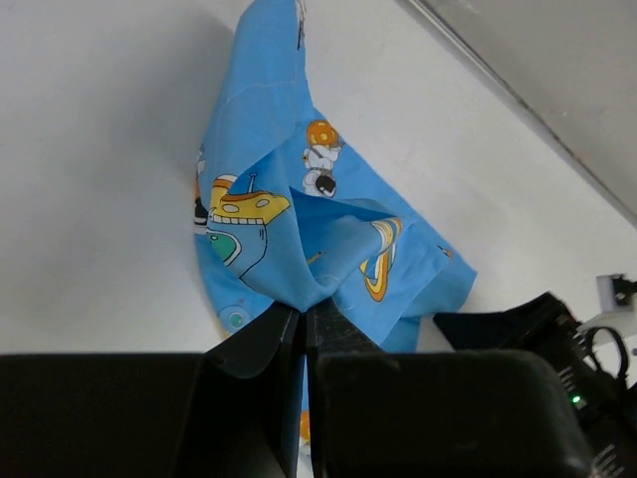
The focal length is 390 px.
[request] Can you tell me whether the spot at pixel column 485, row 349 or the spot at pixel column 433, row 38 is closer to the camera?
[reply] The spot at pixel column 485, row 349
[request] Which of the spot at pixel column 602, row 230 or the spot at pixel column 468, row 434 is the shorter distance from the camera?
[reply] The spot at pixel column 468, row 434
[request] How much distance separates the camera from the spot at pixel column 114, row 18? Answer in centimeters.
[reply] ~31.9 cm
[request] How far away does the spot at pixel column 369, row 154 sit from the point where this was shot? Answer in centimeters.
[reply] ~41.9 cm
